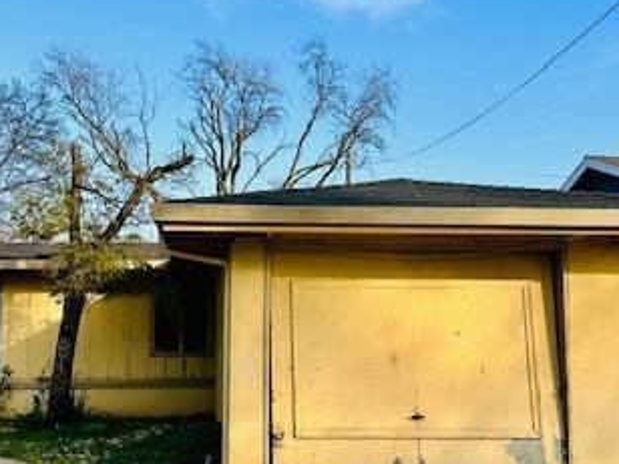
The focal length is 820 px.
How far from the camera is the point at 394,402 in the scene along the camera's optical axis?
7.06 metres

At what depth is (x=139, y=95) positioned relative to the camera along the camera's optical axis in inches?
1297

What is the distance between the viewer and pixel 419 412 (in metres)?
7.06

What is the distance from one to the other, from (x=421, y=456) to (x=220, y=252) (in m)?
2.60

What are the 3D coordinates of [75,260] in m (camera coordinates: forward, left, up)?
(10.39, 3.05, -0.37)

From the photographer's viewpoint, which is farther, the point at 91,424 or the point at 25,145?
the point at 25,145

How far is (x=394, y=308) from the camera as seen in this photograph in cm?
719

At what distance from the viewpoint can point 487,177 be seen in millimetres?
22740

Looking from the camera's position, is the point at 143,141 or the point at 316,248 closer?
the point at 316,248

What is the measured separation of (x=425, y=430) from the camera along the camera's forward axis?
7047 millimetres

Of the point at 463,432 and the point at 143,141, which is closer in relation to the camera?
the point at 463,432

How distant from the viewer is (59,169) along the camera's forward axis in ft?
36.2

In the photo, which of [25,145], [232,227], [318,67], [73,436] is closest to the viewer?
[232,227]

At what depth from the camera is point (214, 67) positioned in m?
35.6

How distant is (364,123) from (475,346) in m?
29.1

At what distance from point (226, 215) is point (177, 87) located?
29.4 metres

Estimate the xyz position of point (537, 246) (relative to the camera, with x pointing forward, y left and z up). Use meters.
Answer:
(7.37, -1.95, -0.12)

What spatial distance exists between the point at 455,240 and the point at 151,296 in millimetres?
6366

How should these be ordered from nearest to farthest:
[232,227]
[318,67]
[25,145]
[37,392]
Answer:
[232,227] → [37,392] → [25,145] → [318,67]

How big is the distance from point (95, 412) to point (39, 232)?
3.15m

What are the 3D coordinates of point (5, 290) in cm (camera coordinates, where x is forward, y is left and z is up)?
(1264, 486, -93)

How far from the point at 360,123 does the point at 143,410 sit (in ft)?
81.2

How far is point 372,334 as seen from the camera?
23.4 feet
